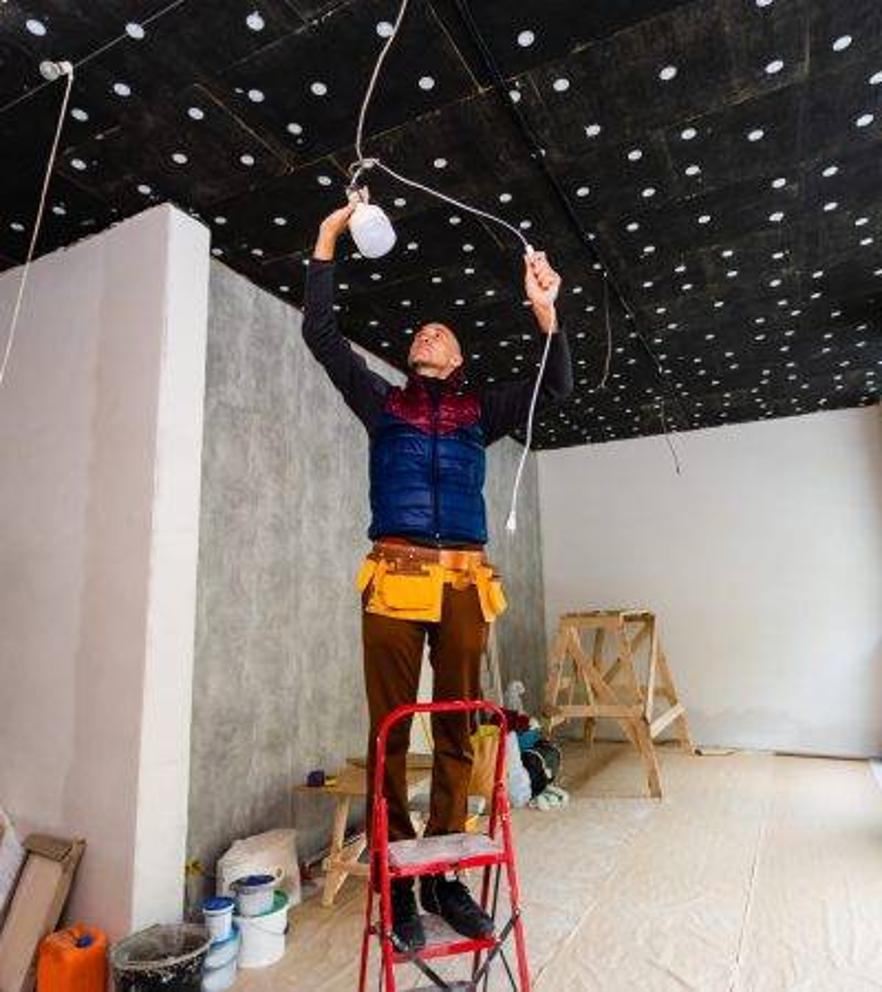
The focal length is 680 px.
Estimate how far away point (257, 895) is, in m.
2.56
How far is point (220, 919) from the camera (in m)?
2.43
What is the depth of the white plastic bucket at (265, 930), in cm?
249.2
